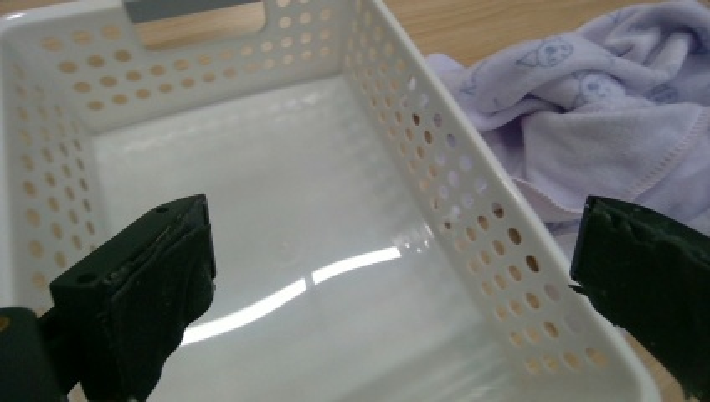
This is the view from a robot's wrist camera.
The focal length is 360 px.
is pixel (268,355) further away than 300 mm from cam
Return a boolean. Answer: False
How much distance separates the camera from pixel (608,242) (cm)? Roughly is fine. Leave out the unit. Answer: 8
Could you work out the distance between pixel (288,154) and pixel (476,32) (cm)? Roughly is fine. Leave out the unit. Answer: 23
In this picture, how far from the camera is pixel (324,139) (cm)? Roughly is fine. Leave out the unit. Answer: 27
